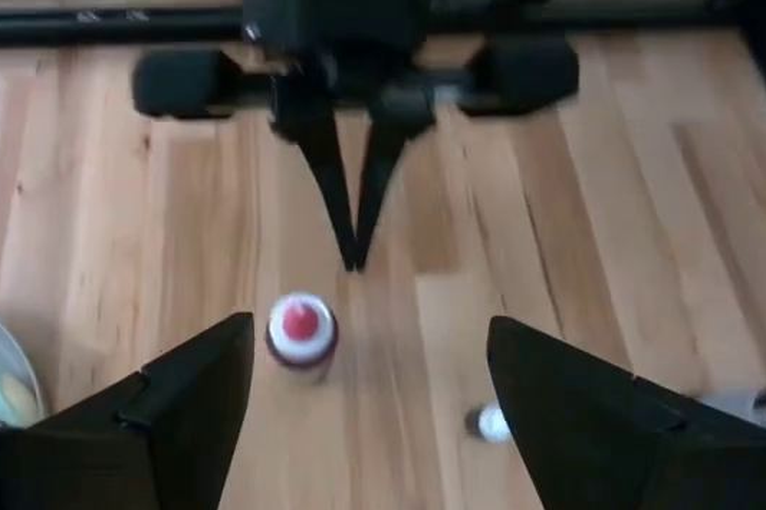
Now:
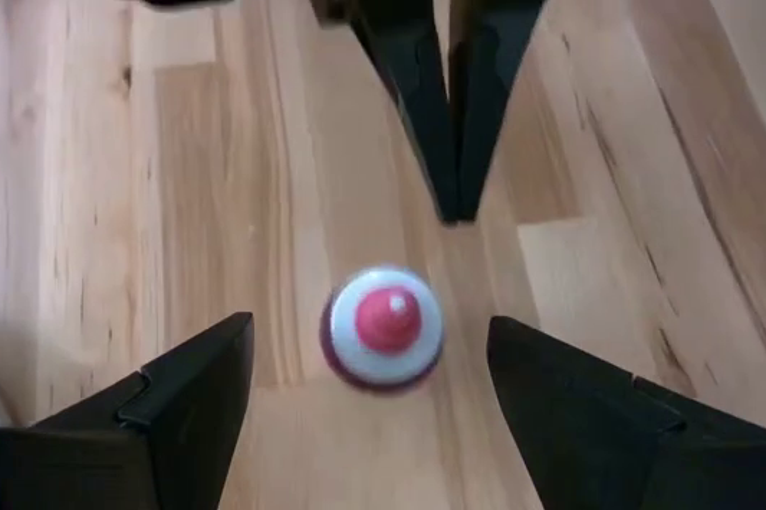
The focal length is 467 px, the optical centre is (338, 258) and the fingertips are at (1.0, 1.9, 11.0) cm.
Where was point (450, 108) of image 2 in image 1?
[352, 207]
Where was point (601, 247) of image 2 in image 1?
[471, 295]
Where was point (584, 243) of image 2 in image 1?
[460, 291]
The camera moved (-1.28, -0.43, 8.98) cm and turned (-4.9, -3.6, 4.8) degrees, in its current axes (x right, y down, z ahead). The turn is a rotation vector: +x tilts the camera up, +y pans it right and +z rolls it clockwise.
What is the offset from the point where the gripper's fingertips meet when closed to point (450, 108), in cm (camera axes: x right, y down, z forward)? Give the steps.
In image 1: (352, 207)
Lens distortion: small
With the camera's turn undone = (352, 207) rotated by (4.9, 3.6, -4.8) degrees = (376, 164)
Shift in x = 376 - 450 = -74 px
Pixels from centre = 376 - 338 = 38 px
Depth = (focal length * move right - pixels from centre * move ahead) / shift = (467 * (-1.28) - 38 * 8.98) / (-74) = (-597.76 - 341.24) / (-74) = -939 / (-74) = 12.7 cm
Right of the camera = (x - centre x) * depth / focal length = (450 - 338) * 12.7 / 467 = 3.0 cm
Down from the camera = (y - centre y) * depth / focal length = (108 - 258) * 12.7 / 467 = -4.1 cm
From the fingertips = (right, down, depth) - fingertips = (3.0, -4.1, 12.7) - (1.0, 1.9, 11.0) = (2.0, -6.0, 1.7) cm
Between the fingers? no
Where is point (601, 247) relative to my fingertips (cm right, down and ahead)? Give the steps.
In image 1: (471, 295)
Lens distortion: small
With the camera's turn undone = (471, 295) rotated by (4.9, 3.6, -4.8) degrees = (504, 243)
Shift in x = 504 - 601 = -97 px
Pixels from centre = 504 - 338 = 166 px
Depth = (focal length * move right - pixels from centre * move ahead) / shift = (467 * (-1.28) - 166 * 8.98) / (-97) = (-597.76 - 1490.68) / (-97) = -2088.44 / (-97) = 21.5 cm
Right of the camera = (x - centre x) * depth / focal length = (601 - 338) * 21.5 / 467 = 12.1 cm
Down from the camera = (y - centre y) * depth / focal length = (247 - 258) * 21.5 / 467 = -0.5 cm
From the fingertips = (right, down, depth) - fingertips = (12.1, -0.5, 21.5) - (1.0, 1.9, 11.0) = (11.1, -2.4, 10.5) cm
Between the fingers? no
